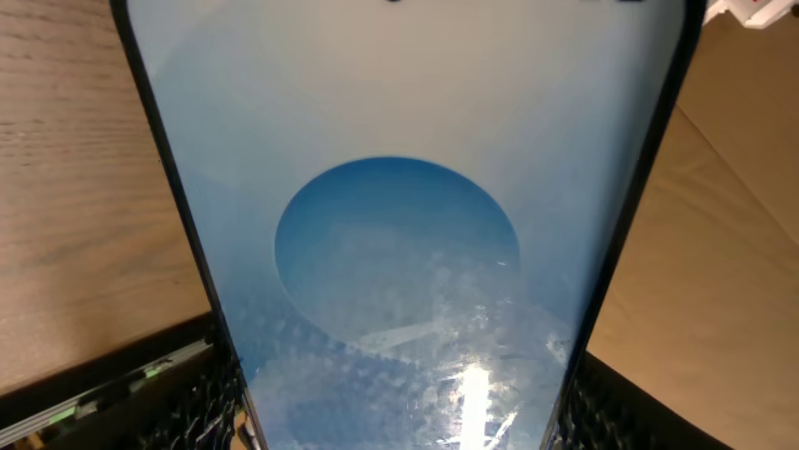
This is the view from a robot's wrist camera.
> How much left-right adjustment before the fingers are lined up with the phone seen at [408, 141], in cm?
0.2 right
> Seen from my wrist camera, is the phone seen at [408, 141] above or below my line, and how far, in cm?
5.6 up
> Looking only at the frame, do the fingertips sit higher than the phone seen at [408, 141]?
no
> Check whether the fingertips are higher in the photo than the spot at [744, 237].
no
